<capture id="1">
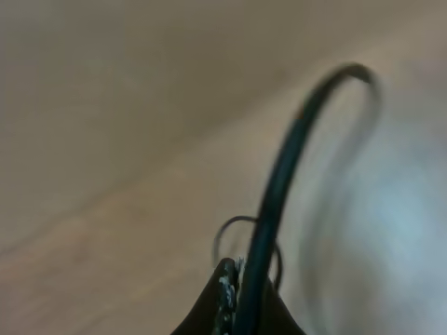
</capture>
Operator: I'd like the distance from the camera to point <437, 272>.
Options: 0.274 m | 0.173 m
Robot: 0.274 m
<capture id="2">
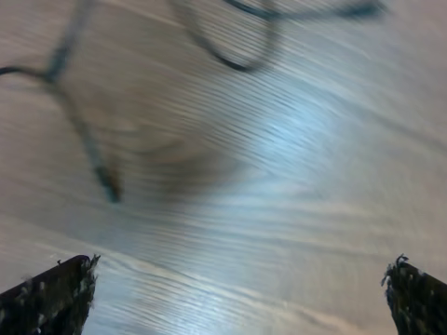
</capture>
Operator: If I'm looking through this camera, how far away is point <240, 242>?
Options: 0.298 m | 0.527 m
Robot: 0.298 m
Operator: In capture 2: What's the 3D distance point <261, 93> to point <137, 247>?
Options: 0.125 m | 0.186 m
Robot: 0.186 m
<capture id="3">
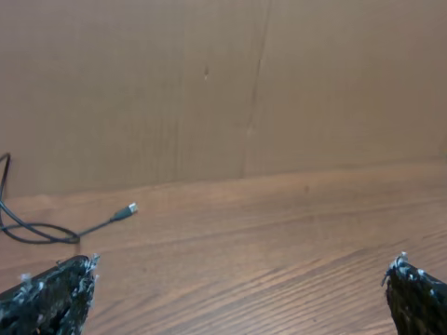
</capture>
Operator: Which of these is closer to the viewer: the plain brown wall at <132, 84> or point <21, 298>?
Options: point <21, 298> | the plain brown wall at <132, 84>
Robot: point <21, 298>
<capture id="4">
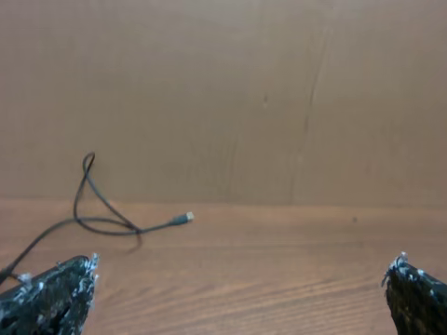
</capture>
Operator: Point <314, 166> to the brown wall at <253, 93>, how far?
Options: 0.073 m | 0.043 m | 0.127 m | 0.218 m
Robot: 0.218 m
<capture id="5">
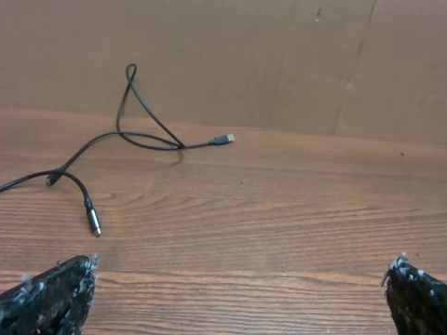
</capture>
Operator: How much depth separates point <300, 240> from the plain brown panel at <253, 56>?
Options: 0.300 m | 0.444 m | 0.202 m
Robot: 0.202 m
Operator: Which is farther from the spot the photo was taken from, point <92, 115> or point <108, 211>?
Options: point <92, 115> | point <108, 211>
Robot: point <92, 115>
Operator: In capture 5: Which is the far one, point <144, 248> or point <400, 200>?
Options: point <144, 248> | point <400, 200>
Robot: point <400, 200>
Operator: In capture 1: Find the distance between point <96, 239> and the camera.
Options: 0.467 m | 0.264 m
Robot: 0.467 m
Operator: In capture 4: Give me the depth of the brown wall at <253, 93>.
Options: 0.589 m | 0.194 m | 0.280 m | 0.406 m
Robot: 0.589 m
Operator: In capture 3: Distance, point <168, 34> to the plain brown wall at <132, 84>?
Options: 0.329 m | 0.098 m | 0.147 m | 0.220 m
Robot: 0.098 m
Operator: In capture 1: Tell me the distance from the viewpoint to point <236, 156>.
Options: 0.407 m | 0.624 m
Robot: 0.407 m
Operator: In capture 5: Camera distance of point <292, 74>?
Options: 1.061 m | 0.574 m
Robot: 0.574 m
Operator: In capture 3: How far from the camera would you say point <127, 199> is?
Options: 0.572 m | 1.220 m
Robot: 0.572 m
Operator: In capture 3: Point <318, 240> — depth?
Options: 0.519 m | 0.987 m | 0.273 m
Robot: 0.519 m
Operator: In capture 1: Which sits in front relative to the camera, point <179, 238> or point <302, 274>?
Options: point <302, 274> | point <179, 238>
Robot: point <302, 274>
